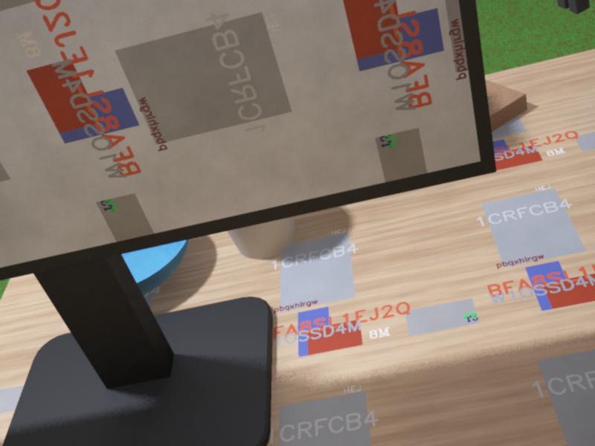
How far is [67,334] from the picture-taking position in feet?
2.212

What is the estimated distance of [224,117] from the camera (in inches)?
17.52

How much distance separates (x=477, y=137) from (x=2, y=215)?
308 mm

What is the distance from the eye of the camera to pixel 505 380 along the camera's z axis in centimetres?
52.4

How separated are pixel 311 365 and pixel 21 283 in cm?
35.9

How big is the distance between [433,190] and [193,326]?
26.3cm

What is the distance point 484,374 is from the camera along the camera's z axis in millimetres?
533

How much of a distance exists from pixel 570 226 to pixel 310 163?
279mm

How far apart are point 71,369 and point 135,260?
0.474 ft

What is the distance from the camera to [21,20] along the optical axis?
1.336ft

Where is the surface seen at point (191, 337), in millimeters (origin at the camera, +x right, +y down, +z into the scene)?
(-89, 97, 628)

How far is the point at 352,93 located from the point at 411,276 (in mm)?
239

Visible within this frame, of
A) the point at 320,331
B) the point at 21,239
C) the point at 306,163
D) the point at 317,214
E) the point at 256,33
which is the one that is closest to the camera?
the point at 256,33

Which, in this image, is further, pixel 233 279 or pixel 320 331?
pixel 233 279

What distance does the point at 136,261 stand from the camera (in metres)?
0.746

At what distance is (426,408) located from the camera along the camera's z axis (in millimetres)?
523

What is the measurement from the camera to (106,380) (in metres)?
0.600

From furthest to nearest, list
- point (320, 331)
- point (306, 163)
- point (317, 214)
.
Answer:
point (317, 214) → point (320, 331) → point (306, 163)

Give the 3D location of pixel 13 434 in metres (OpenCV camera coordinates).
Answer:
(-0.227, 0.169, 0.594)

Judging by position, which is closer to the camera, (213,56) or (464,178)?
(213,56)

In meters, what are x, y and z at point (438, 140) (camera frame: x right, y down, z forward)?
(0.086, -0.051, 0.456)

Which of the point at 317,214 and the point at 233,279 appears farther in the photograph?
the point at 317,214

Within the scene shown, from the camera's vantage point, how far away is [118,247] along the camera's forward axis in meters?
0.505
